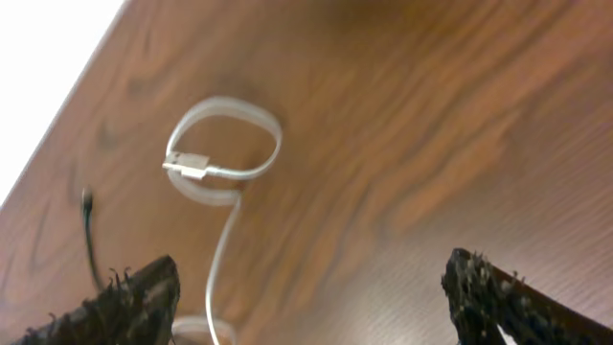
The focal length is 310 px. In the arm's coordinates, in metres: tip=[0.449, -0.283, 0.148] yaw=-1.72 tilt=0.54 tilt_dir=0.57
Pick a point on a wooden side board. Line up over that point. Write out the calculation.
Wooden side board: at (439, 99)
Going straight down, the gripper lands at: (378, 210)
Gap right in the picture ≈ 0.041 m
Gap up in the picture ≈ 0.082 m
Picture right, in the arm's axes = (cos(yaw), sin(yaw)) = (cos(-1.72), sin(-1.72)) = (-0.149, -0.989)
Picture up, in the arm's axes = (-sin(yaw), cos(yaw)) = (0.989, -0.149)
Move = gap right * picture right + gap up * picture up = 0.041 * (-0.149, -0.989) + 0.082 * (0.989, -0.149) = (0.075, -0.053) m
Target = tip + move = (0.449, -0.283) + (0.075, -0.053) = (0.524, -0.336) m
Length of the move = sqrt(0.075^2 + (-0.053)^2) = 0.092 m
Lined up to begin with (within 0.02 m)? 0.092 >= 0.02, so no
